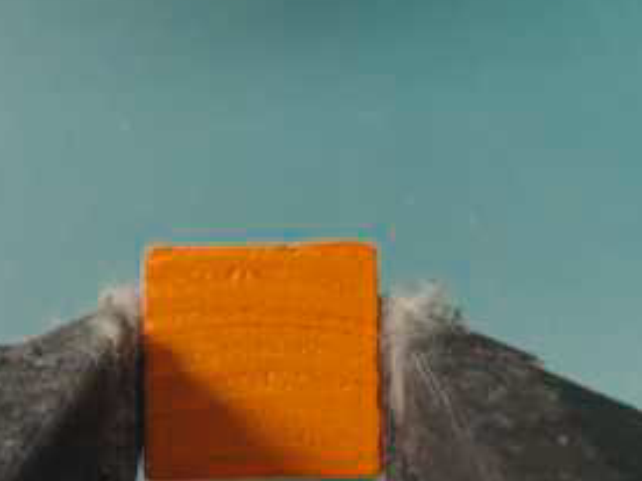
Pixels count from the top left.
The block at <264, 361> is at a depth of fourteen centimetres.
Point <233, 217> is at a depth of thirty-three centimetres.
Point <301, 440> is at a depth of fourteen centimetres.
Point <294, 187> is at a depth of thirty-three centimetres.
